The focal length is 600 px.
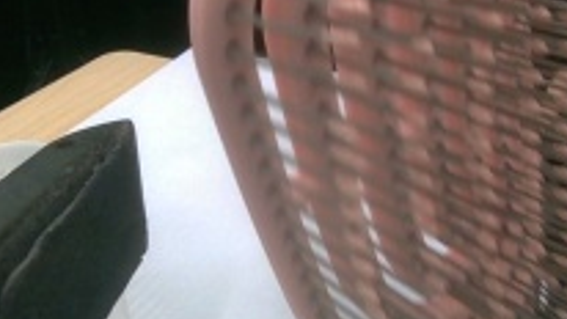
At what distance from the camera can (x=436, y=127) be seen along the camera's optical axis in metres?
0.099

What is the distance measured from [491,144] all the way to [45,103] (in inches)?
20.71

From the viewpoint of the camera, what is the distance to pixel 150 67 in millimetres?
616

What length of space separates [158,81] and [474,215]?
18.72 inches

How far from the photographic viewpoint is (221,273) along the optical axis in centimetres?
35.1

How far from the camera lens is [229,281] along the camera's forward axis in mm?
346

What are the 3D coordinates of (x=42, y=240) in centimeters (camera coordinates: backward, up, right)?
(-7.0, -0.9, -2.6)

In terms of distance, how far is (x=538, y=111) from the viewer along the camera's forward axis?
4.02 inches

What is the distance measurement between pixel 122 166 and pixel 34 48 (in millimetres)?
1551

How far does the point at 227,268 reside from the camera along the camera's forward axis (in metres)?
0.354

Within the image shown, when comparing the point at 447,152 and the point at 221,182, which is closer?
the point at 447,152

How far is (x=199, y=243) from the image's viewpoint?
1.221 ft

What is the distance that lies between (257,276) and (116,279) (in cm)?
26.5

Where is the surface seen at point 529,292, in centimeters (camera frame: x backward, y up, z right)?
(-11.5, -2.6, 4.9)

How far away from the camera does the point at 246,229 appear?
382 mm

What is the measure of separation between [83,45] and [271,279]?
1321 millimetres

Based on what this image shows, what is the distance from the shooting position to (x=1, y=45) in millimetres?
1410

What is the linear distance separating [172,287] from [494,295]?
25.3 centimetres

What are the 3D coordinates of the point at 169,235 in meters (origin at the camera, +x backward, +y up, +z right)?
(-0.379, -0.045, -0.068)
